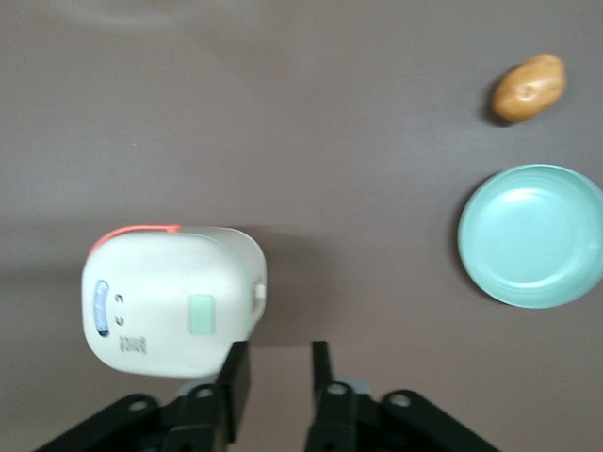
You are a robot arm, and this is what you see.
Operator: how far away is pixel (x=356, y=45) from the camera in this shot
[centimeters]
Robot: 51.7
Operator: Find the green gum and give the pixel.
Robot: not in the image
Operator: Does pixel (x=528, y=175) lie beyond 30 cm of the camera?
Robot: yes
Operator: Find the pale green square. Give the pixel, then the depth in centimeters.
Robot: (x=203, y=314), 38.2 cm
